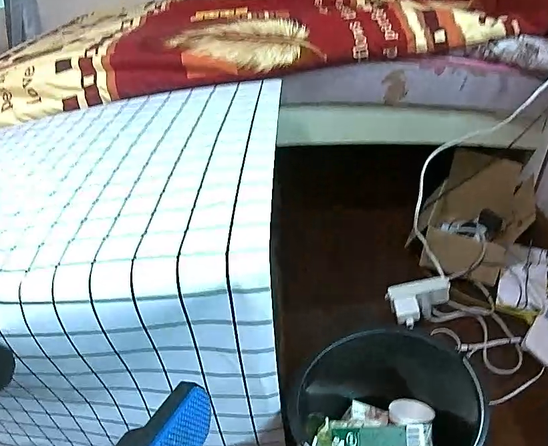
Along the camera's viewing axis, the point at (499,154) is 1.00 m out.
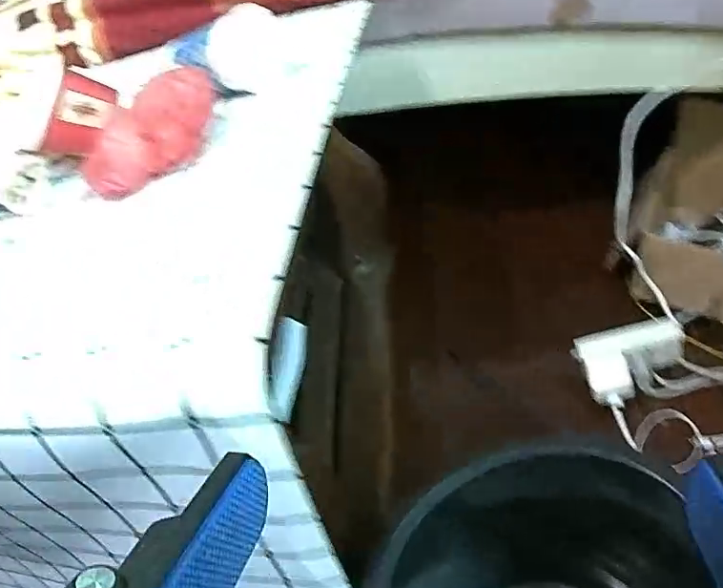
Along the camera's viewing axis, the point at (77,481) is 0.28 m out.
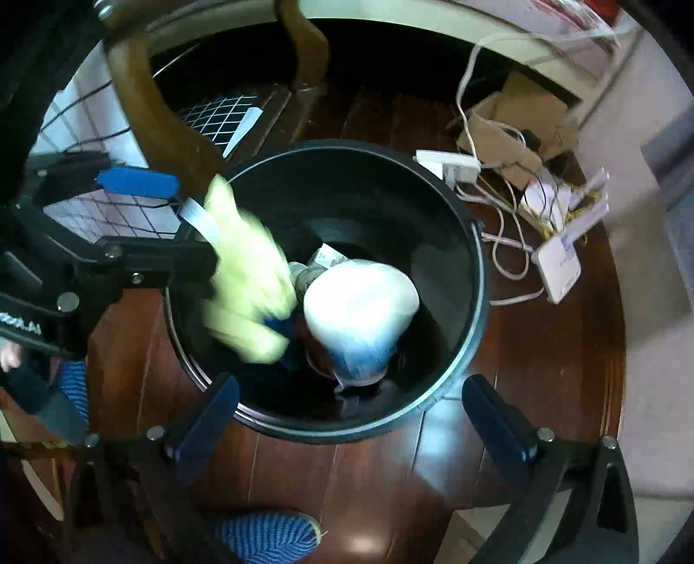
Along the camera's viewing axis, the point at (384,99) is 0.60 m out.
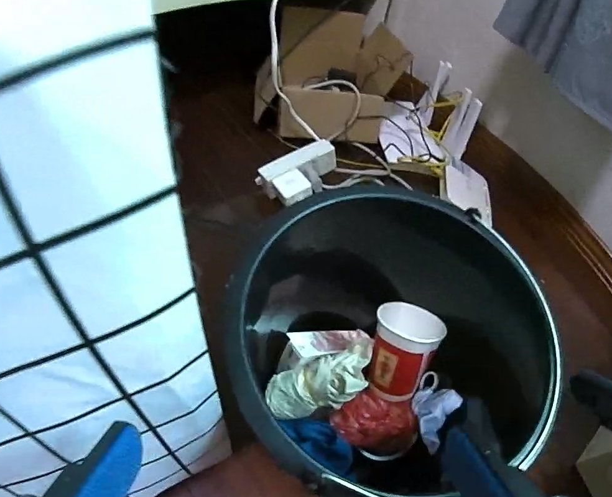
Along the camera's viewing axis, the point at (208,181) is 0.64 m out.
